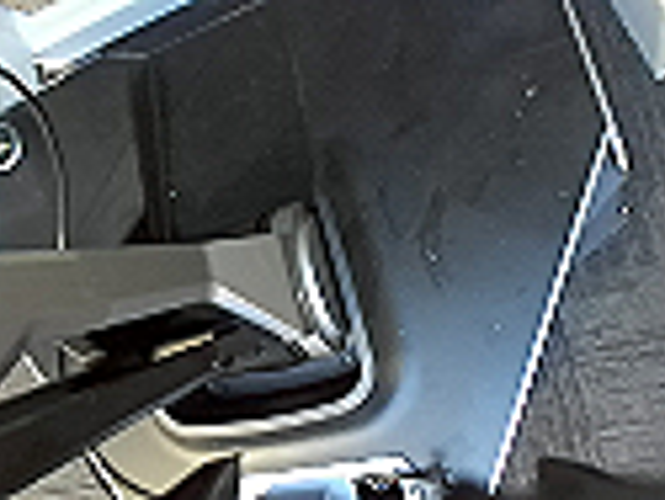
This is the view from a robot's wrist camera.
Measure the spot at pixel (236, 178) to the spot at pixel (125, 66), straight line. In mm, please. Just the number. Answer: 188
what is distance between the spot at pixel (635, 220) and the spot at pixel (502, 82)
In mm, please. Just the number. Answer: 352
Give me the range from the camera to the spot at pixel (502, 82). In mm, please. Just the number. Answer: 396
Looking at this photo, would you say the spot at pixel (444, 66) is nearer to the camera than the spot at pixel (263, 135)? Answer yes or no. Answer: yes
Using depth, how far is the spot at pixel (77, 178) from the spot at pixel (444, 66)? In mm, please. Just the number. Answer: 409
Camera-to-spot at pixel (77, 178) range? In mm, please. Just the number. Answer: 517
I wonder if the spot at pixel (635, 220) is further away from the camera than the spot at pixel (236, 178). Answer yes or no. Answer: yes
